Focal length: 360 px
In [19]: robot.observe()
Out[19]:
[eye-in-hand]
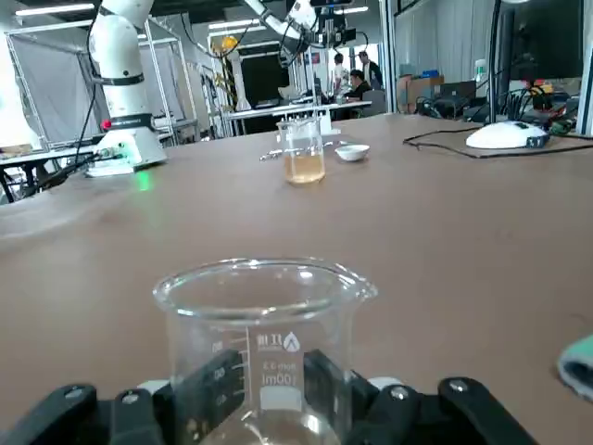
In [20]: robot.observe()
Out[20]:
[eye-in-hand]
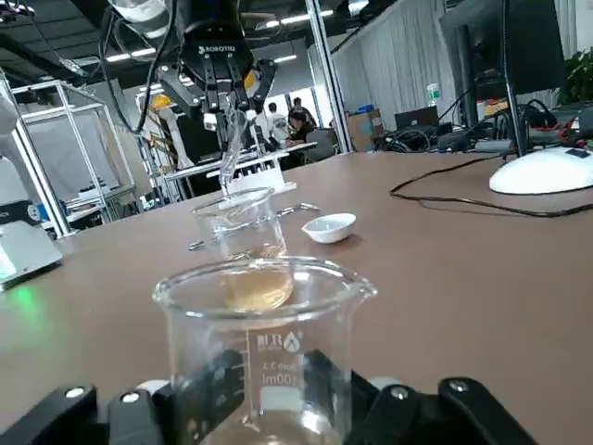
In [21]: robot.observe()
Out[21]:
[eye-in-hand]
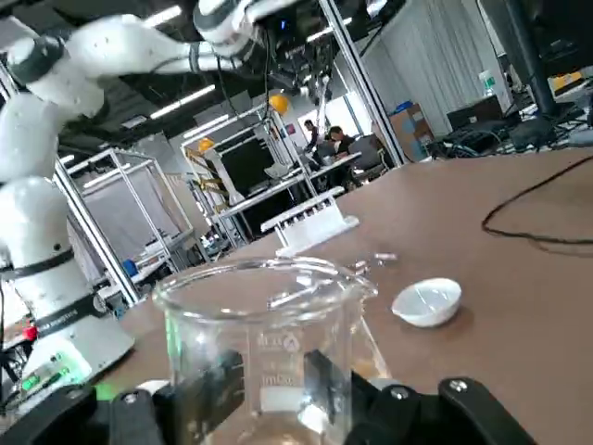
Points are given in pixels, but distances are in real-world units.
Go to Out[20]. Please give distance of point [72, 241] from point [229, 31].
984 mm
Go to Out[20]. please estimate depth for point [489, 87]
1127 mm
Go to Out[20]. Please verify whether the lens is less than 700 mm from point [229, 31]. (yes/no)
Yes
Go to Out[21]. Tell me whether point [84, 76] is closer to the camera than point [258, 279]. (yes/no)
No
